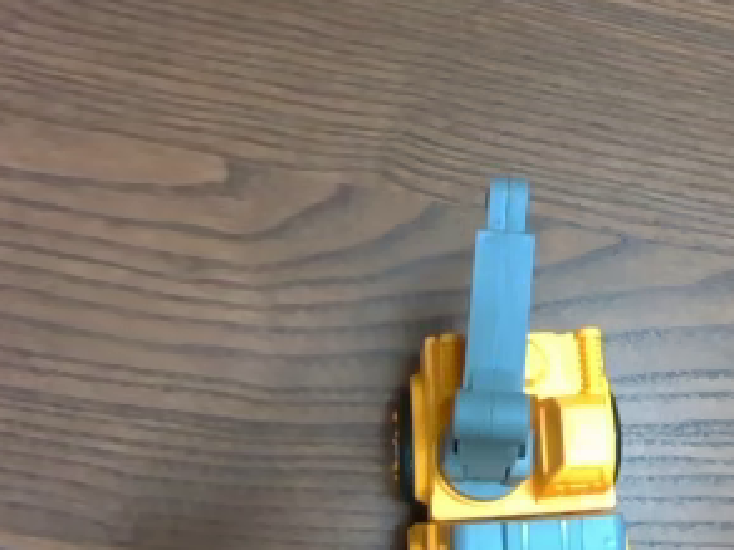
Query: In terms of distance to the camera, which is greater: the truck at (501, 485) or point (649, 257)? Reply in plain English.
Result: Farther: point (649, 257)
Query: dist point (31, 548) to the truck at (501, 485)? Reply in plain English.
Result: Roughly 13.9 cm in a straight line.
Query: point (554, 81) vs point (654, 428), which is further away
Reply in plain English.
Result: Point (554, 81) is more distant.
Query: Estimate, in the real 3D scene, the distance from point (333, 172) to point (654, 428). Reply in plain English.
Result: Approximately 13.5 cm.
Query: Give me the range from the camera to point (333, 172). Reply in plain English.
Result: About 28.0 cm.
